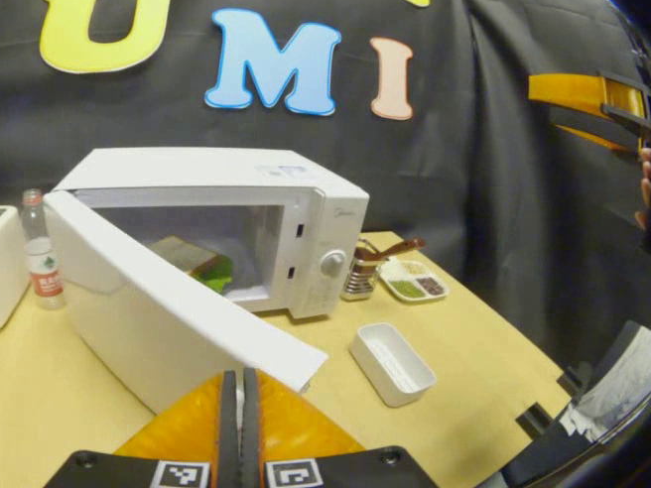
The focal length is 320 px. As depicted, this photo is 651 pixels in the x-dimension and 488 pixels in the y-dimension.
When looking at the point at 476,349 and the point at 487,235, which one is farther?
the point at 487,235

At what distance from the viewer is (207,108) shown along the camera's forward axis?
0.65m

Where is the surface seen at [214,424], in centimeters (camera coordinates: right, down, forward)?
(-3.4, 7.3, 9.1)

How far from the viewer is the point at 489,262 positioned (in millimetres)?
1126

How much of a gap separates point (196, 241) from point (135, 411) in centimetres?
38.7

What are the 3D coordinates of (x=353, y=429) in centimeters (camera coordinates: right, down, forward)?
(5.9, 28.9, 37.2)

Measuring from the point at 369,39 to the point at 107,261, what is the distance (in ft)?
3.23

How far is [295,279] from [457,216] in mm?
932

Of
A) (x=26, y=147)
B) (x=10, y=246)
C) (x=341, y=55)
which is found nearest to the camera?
(x=10, y=246)

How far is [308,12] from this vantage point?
65.4 cm

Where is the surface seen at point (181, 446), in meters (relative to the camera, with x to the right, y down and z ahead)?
(-0.039, 0.074, 0.073)

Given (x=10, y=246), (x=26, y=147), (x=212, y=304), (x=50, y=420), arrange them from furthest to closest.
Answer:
(x=26, y=147) > (x=10, y=246) > (x=50, y=420) > (x=212, y=304)

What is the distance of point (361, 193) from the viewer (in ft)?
1.58

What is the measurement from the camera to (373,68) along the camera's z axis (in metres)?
0.83

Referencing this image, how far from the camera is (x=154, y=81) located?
0.54m

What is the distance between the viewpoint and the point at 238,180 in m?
0.42

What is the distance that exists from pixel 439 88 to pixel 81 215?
1.16m

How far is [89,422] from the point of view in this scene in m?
0.26

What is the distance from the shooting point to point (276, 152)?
0.65 m

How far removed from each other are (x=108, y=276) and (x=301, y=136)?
2.391 feet

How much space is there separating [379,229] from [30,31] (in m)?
1.21

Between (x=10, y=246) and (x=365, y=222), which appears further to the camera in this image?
(x=365, y=222)

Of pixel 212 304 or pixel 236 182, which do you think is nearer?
pixel 212 304
